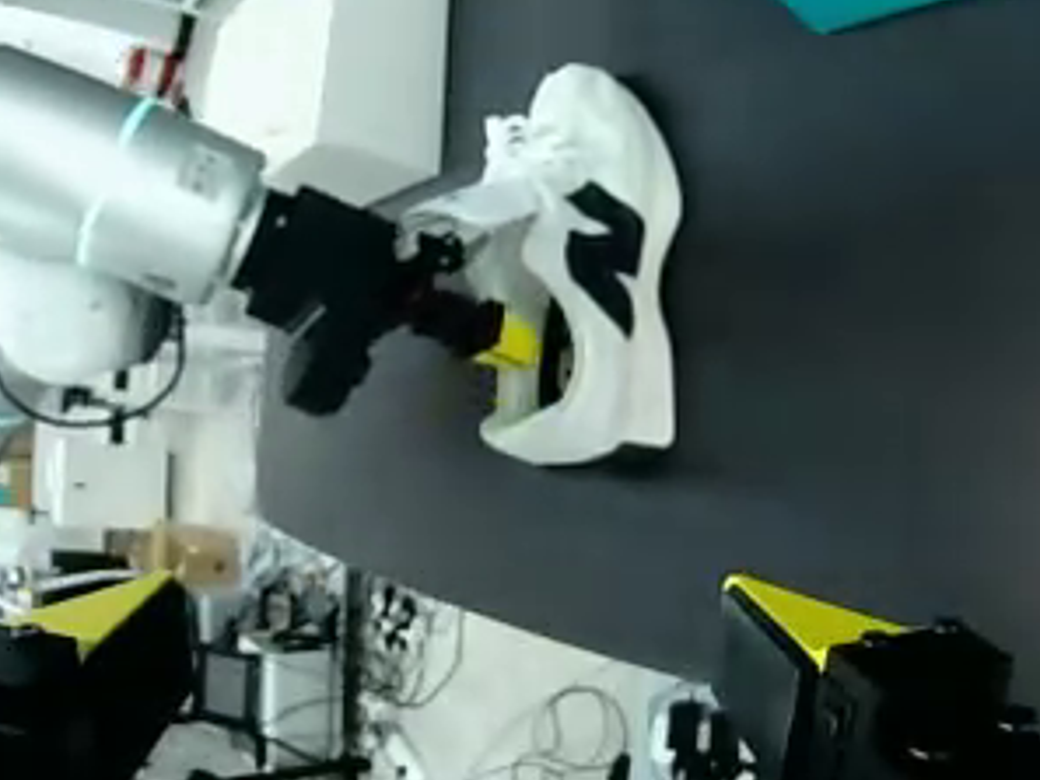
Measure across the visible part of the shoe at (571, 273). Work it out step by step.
True span ~ 23.5 cm
Edges: (528, 116), (619, 447)
Span in the image = sqrt((619 - 528)**2 + (447 - 116)**2) = 343 px
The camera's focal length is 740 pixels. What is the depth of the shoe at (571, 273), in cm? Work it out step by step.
Distance = focal length * true span / span in the image = 740 * 23.5 / 343 = 50.7 cm
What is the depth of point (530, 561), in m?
0.560
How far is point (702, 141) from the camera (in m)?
0.479
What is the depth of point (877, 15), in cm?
36.9
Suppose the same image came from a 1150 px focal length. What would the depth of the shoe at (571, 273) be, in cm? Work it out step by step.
Distance = focal length * true span / span in the image = 1150 * 23.5 / 343 = 78.8 cm
